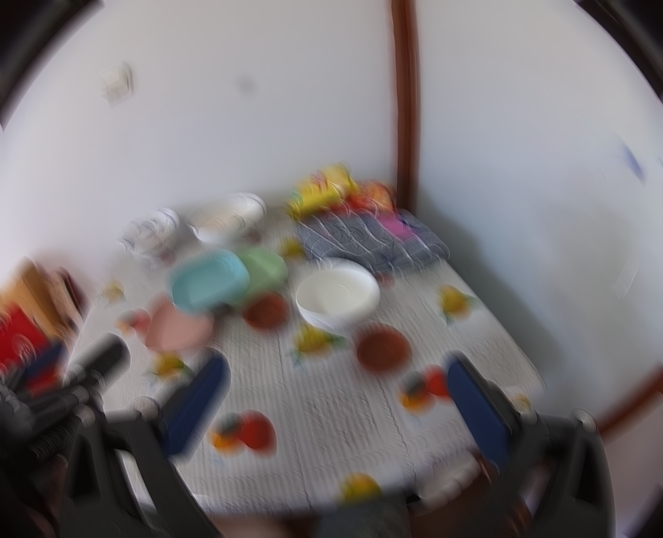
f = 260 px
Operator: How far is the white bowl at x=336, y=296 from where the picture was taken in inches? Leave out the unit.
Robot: 16.3
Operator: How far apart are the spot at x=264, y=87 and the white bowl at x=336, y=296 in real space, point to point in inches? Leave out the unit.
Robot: 22.7
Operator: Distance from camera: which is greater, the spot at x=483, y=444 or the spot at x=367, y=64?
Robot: spot at x=367, y=64
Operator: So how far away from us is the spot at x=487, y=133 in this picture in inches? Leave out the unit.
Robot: 15.9
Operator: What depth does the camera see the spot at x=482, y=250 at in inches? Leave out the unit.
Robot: 21.1
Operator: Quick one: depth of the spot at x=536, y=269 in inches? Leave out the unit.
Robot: 15.2
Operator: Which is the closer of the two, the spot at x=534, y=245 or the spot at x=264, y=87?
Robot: spot at x=534, y=245
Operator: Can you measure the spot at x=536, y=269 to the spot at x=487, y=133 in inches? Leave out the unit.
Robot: 11.8
